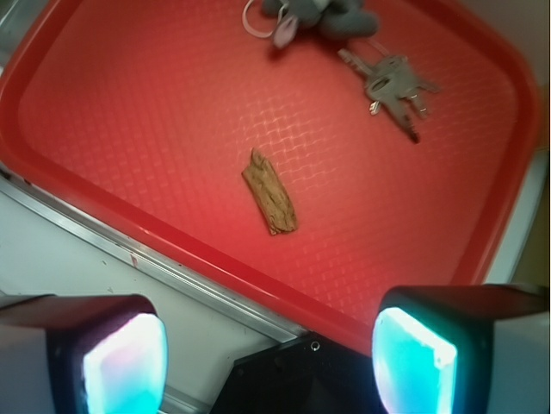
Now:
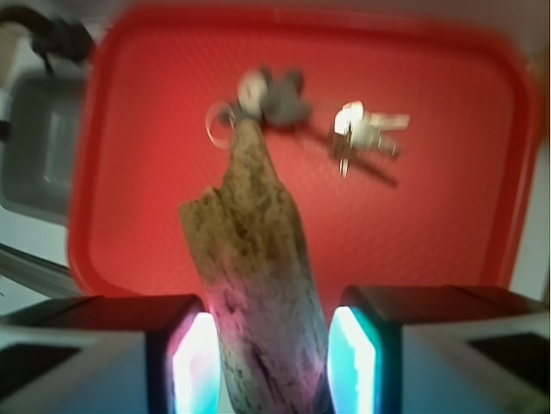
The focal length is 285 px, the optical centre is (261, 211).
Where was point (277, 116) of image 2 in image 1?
[339, 19]
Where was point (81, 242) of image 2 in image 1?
[24, 92]
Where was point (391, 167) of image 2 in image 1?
[416, 123]
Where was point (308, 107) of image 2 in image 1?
[375, 22]
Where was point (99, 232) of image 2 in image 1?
[55, 86]
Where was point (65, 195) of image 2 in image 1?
[27, 31]
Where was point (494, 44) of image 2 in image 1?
[517, 55]
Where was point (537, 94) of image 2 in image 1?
[541, 107]
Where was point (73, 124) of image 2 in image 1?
out of view
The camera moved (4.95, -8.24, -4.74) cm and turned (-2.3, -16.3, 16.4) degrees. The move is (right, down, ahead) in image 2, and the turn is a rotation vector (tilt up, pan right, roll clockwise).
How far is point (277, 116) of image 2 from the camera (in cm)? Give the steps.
Same point in image 1: (339, 19)
Lens distortion: too large to triangulate
Depth by eye ≈ 20.8 cm
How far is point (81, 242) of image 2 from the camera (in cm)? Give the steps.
Same point in image 1: (24, 92)
Lens distortion: too large to triangulate
Depth by eye ≈ 27.8 cm
